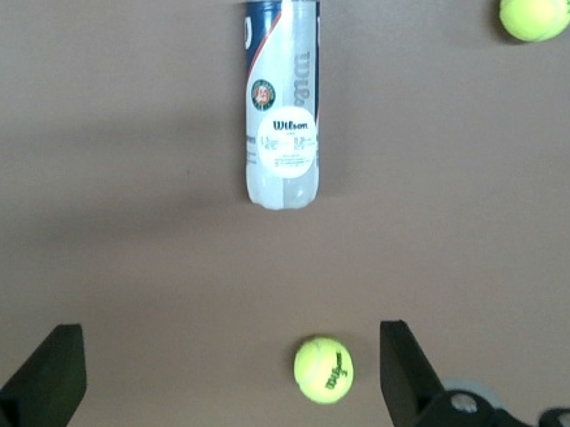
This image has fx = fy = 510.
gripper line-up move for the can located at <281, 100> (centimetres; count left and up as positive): -2.8, 6.6
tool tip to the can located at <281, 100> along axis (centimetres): 31.7
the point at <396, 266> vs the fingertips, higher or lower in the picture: higher
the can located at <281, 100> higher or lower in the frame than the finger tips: higher
